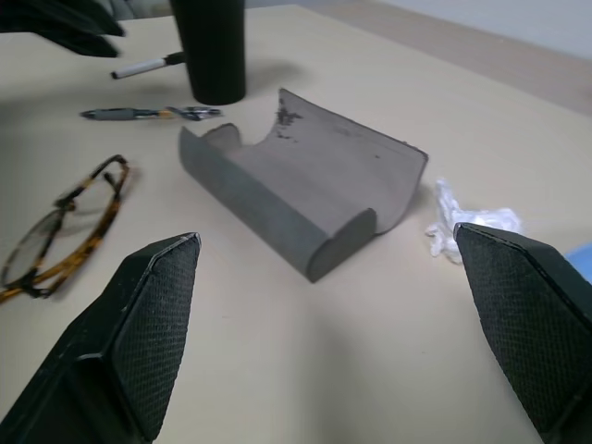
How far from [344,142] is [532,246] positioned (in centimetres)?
20.9

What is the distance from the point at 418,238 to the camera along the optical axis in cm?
23.1

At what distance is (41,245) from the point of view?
0.23 m

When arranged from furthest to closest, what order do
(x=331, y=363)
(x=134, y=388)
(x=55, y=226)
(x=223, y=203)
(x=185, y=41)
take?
(x=185, y=41)
(x=223, y=203)
(x=55, y=226)
(x=331, y=363)
(x=134, y=388)

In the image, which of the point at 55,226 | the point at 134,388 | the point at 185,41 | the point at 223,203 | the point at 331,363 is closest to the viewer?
the point at 134,388

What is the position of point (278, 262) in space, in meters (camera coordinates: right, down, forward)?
(-0.008, 0.023, 0.216)

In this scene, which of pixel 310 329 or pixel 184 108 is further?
pixel 184 108

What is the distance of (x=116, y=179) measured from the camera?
0.28 meters

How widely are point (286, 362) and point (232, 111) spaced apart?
27.9 centimetres

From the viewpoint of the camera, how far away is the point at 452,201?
0.20 metres

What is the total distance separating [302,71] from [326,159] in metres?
0.23

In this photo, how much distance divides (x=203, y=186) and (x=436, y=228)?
6.48 inches

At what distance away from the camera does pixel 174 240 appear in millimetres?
85

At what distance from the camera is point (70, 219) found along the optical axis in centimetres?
24.4

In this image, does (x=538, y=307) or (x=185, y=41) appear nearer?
(x=538, y=307)

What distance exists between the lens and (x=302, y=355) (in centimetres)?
17.0

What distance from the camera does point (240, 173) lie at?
233 mm

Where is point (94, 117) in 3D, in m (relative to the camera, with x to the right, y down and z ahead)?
(-0.196, -0.105, 0.357)

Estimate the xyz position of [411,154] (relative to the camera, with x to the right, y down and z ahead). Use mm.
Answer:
(75, -43, 232)

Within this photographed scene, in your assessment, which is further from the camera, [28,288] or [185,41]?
[185,41]

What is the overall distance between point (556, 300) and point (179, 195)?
9.54 inches

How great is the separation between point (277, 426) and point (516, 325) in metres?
0.11

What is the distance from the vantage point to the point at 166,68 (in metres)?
0.47
